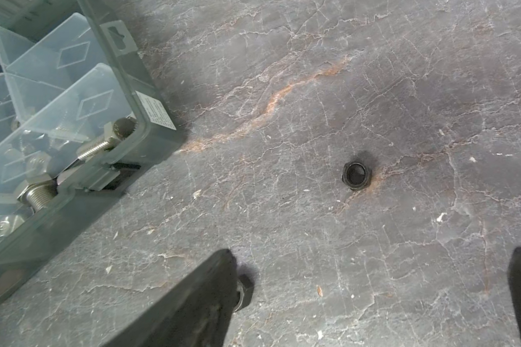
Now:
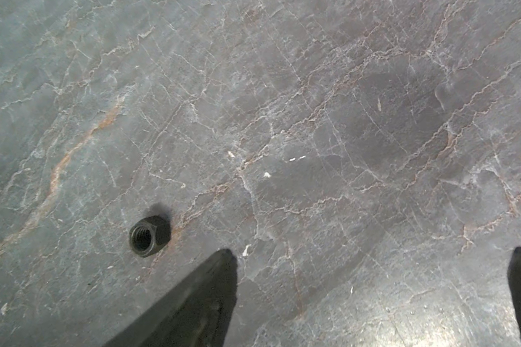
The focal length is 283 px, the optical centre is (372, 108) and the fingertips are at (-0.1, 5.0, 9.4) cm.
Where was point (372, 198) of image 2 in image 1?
out of view
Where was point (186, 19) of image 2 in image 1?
[421, 15]
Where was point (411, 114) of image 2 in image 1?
out of view
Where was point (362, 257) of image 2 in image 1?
out of view
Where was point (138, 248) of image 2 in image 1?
[351, 182]
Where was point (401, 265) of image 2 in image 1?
out of view
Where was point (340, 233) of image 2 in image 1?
out of view
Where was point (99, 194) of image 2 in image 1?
[310, 127]
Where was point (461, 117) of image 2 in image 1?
out of view
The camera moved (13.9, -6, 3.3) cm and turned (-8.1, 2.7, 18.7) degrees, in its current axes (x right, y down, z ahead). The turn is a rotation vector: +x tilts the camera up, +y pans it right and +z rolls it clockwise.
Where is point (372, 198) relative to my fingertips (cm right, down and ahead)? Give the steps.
Match in image 1: out of view, so can't triangulate
Depth by eye ≈ 17.4 cm
Right of the camera ≈ 0.0 cm
Down from the camera ≈ 5.2 cm
Offset = (right, down, depth) − fingertips = (0.0, 5.2, 17.4) − (-0.1, 5.0, 9.4) = (0.1, 0.2, 8.0) cm
Would closing now pinch that exact spot? no
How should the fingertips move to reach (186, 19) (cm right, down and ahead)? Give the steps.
Match in image 1: (421, 15)
Lens distortion: small
Without the rotation = (421, 15) rotated by (8.1, -2.7, -18.7) degrees = (369, -40)
Disparity in x = 369 − 186 = 183 px
Pixels from centre = 369 − 372 = -3 px
Depth = (focal length × move right − pixels from centre × move ahead) ÷ disparity = (283 × 13.9 − (-3) × 3.3) ÷ 183 = (3933.7 − (-9.9)) ÷ 183 = 3943.6 ÷ 183 = 21.5 cm
Right of the camera ≈ -14.1 cm
Down from the camera ≈ -6.3 cm
Offset = (right, down, depth) − fingertips = (-14.1, -6.3, 21.5) − (-0.1, 5.0, 9.4) = (-14.0, -11.3, 12.1) cm
Would closing now pinch that exact spot? no
